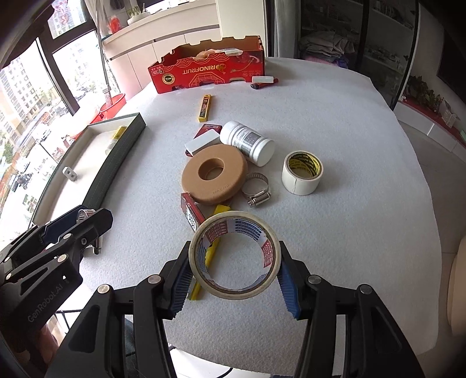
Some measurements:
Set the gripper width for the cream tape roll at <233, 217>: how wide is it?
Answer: 5.0 centimetres
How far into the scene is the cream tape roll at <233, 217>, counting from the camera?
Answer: 10.6 centimetres
